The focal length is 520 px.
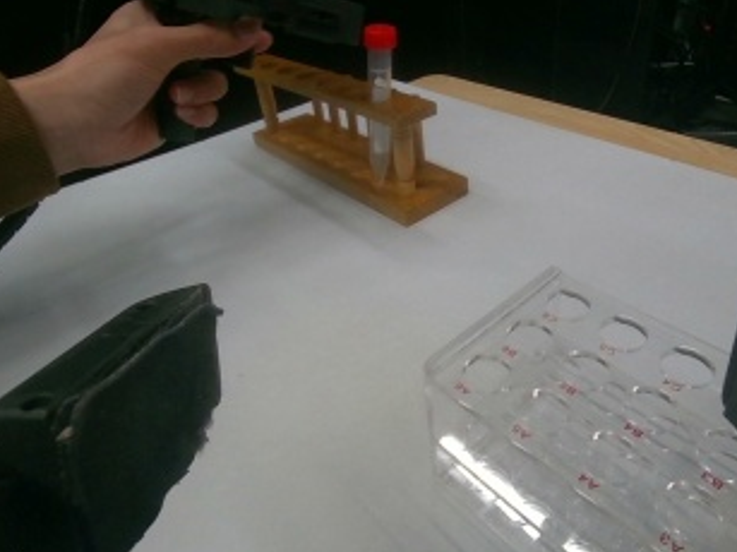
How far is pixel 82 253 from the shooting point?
1.395ft

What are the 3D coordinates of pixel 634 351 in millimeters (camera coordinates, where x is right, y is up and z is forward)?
(94, -27, 176)

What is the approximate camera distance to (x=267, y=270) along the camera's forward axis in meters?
0.371

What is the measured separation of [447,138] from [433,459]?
0.366 metres

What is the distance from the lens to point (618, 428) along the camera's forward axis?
0.154 metres

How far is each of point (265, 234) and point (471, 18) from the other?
142.5cm

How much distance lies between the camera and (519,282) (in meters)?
0.323

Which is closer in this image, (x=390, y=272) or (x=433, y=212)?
(x=390, y=272)

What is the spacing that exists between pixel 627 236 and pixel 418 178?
0.164 meters

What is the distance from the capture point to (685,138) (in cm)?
48.6

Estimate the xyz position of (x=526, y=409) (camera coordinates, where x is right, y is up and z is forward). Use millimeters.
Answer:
(51, -43, 165)

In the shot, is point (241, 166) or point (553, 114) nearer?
point (241, 166)

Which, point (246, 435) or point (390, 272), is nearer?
point (246, 435)

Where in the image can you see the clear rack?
(615, 394)

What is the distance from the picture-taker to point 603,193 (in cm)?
38.9

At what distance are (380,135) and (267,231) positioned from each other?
114 mm

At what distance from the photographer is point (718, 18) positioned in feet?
5.536

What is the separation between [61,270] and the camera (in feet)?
1.340
